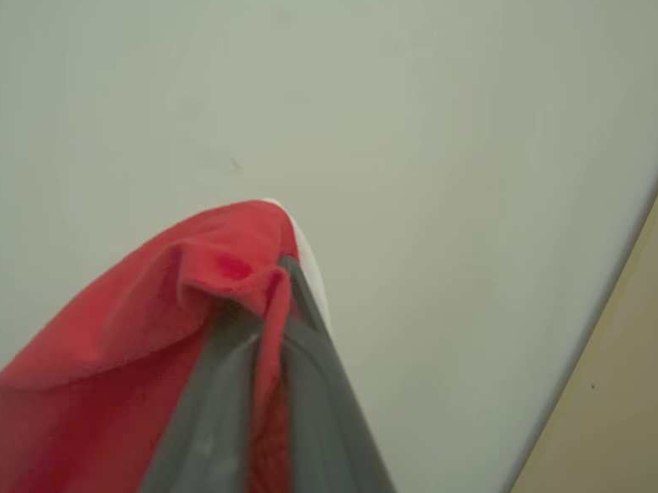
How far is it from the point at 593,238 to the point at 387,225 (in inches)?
14.93

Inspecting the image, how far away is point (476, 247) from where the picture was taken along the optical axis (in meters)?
0.609

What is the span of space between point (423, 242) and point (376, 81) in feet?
0.712

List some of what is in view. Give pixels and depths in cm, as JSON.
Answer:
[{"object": "pale wall", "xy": [82, 48], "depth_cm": 36.8}]

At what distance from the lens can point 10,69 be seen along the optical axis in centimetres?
34.9

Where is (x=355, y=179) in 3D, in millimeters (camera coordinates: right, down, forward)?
(31, -82, 507)

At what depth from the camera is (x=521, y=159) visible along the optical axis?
1.956ft

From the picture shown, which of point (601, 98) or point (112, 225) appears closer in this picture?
point (112, 225)

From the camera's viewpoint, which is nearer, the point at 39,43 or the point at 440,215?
the point at 39,43

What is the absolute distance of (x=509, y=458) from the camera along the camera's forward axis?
790mm

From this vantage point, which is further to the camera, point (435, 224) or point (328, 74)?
point (435, 224)

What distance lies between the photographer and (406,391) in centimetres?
64.0

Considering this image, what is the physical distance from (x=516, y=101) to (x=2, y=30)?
590mm

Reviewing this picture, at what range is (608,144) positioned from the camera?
649 millimetres

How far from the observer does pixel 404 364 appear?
0.623m

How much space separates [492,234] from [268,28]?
16.14 inches

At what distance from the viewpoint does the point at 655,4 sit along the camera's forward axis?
1.987 feet

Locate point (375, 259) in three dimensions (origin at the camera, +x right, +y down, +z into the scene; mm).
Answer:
(59, 17, 550)
